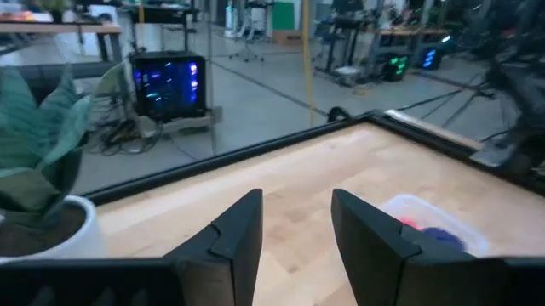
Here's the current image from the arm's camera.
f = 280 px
How far ahead of your fingertips is the potted plant at 35,170, counting only the way the gripper faces?
a: 3.8in
b: 2.2in
Answer:
a
How far left or right should I steer the arm to line up with the potted plant at 35,170?
a: right by 7.7in
b: left by 7.7in
Answer:
b
